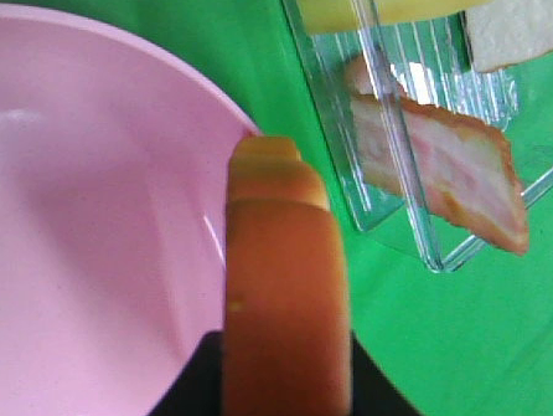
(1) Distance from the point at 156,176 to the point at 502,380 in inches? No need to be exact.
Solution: Approx. 10 inches
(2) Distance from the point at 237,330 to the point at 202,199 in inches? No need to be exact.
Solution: Approx. 5 inches
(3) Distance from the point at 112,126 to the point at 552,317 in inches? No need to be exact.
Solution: Approx. 12 inches
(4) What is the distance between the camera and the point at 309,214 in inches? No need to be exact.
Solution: Approx. 4 inches
